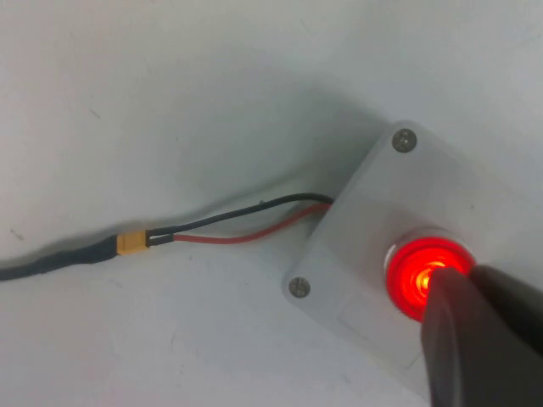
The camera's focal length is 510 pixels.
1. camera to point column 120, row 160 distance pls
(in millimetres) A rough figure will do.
252
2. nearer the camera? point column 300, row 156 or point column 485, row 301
point column 485, row 301
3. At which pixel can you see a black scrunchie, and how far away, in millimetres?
not in view
